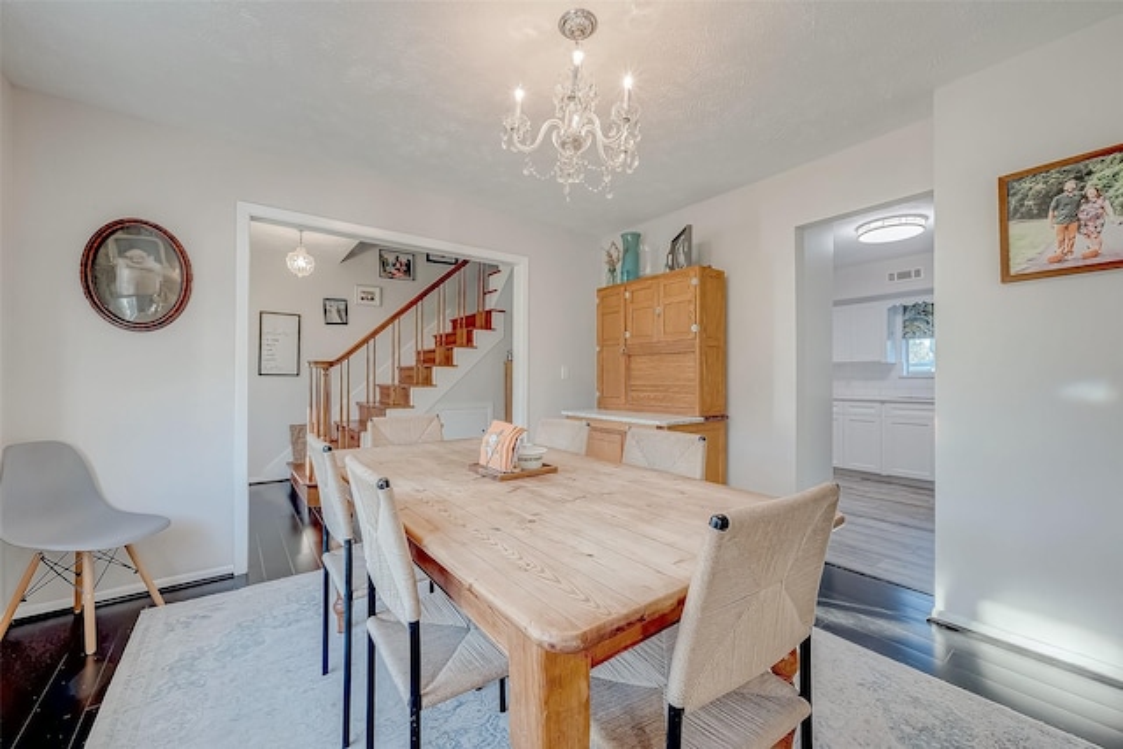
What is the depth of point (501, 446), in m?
1.94
